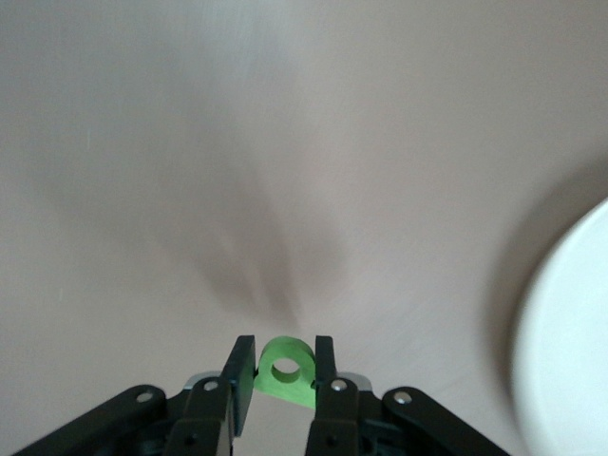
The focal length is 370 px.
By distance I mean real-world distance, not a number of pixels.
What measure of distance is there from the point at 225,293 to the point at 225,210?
0.04m

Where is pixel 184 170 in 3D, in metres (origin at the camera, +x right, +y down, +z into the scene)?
(-0.063, -0.032, 0.190)

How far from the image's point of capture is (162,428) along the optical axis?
0.11 meters

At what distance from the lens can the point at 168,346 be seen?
0.20 m

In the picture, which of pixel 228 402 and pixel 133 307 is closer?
pixel 228 402

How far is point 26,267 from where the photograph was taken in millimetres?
193

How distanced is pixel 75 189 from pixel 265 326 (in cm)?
12.2

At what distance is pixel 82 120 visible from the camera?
0.19m

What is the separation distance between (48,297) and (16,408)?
0.213 feet

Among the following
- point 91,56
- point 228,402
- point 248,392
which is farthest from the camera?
point 91,56

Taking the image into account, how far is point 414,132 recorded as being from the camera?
0.19 metres

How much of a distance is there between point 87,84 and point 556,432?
0.32m

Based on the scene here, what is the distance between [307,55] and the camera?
186mm

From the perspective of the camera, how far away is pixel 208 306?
198mm

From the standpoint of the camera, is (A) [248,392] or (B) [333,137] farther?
(B) [333,137]

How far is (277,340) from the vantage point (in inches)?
5.85

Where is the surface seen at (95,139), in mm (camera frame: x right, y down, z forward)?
(-108, -48, 187)

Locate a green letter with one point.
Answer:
[285, 368]
